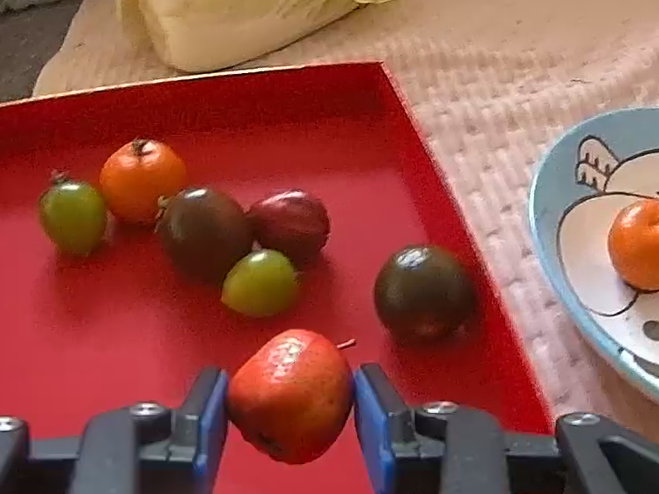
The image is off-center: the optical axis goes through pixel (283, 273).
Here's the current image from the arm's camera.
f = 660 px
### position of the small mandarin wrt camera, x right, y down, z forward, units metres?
(-0.063, -0.020, 0.287)

